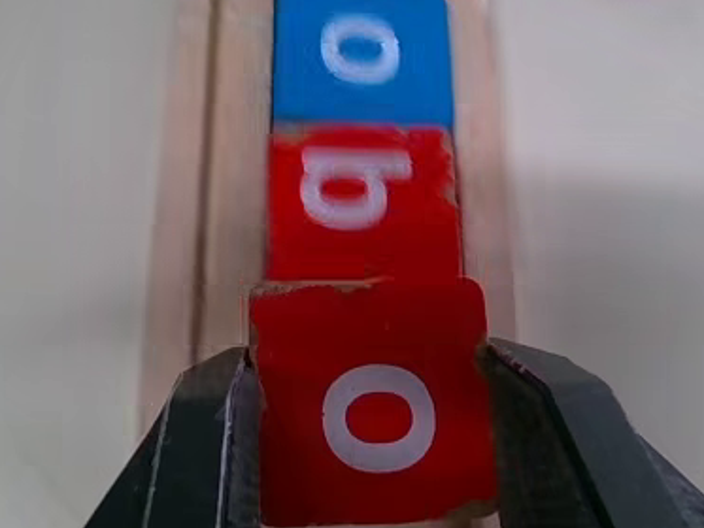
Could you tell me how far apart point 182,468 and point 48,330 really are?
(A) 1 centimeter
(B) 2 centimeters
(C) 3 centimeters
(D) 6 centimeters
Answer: D
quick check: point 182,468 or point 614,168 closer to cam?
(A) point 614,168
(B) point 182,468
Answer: B
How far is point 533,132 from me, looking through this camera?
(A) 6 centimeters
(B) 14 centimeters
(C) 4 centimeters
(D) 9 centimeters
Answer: B
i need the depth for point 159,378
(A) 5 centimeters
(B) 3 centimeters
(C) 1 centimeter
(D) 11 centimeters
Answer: D
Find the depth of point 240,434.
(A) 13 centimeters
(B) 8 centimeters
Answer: B
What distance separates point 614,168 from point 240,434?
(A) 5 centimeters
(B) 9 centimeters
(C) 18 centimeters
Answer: B
